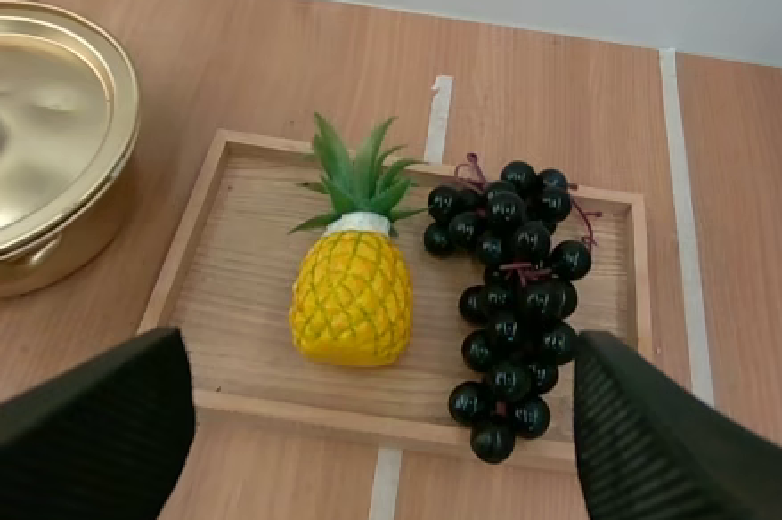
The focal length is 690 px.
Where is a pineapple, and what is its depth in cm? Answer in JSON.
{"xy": [351, 308], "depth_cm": 31.5}
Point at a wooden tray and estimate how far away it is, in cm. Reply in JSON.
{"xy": [228, 273], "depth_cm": 37.8}
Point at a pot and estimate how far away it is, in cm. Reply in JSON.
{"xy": [11, 93], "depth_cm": 34.8}
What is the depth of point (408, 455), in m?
0.343
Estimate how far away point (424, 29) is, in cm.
50.9
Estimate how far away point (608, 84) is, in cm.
49.8
